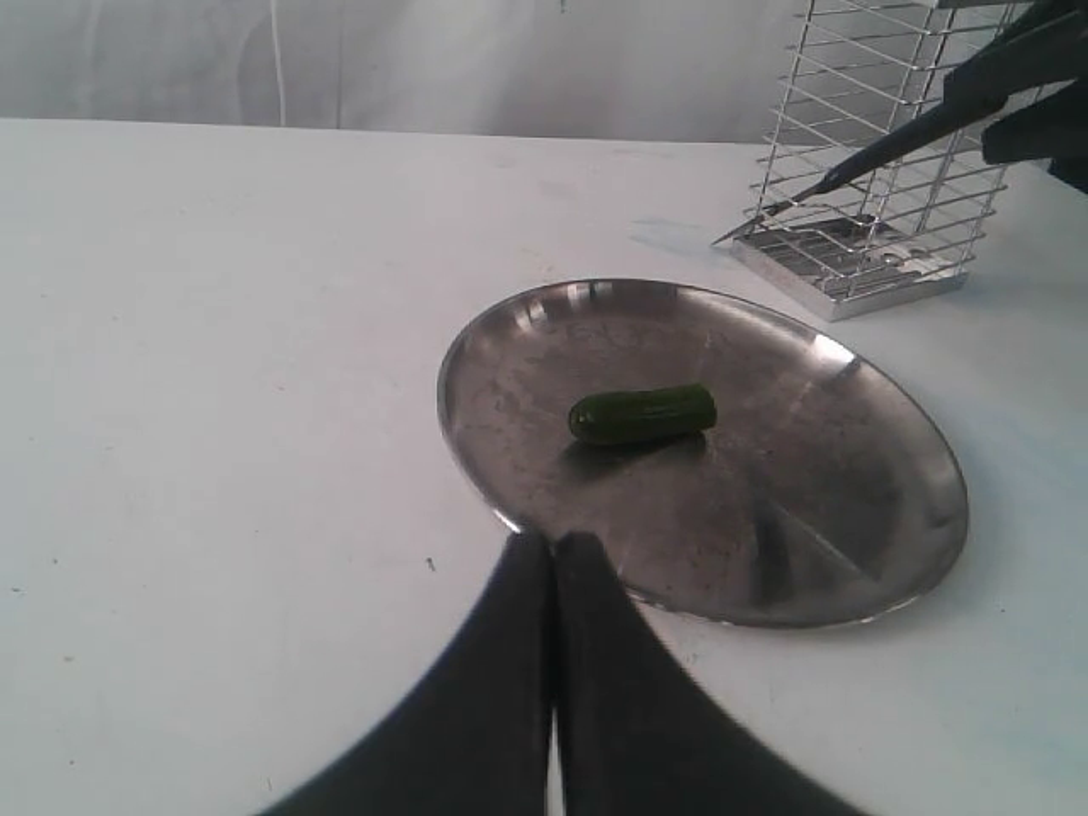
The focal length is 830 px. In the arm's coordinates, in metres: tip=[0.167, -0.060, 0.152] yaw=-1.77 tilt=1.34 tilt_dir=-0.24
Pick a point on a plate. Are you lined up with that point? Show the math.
Plate: pixel (813, 510)
Going straight down, the gripper lands: below the picture
Gap right in the picture ≈ 0.155 m
Gap up in the picture ≈ 0.205 m
Picture right, in the arm's axes = (cos(yaw), sin(yaw)) = (cos(-1.77), sin(-1.77)) = (-0.198, -0.980)
Picture up, in the arm's axes = (-sin(yaw), cos(yaw)) = (0.980, -0.198)
Move = gap right · picture right + gap up · picture up = 0.155 · (-0.198, -0.980) + 0.205 · (0.980, -0.198) = (0.170, -0.192) m
Goal = tip + move = (0.167, -0.060) + (0.170, -0.192) = (0.337, -0.252) m
Distance to move = √(0.170² + (-0.192)²) = 0.256 m
Lined up (within 0.02 m)? 0.256 ≥ 0.02, so no
